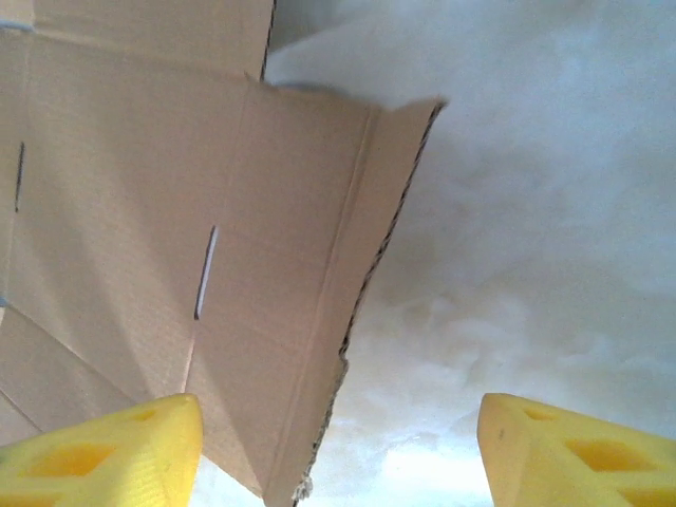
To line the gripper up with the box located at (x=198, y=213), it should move 6 cm left and 2 cm up.
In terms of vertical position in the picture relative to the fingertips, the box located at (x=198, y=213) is further up.
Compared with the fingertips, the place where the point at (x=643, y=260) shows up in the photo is higher.
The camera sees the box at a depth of 17 cm.
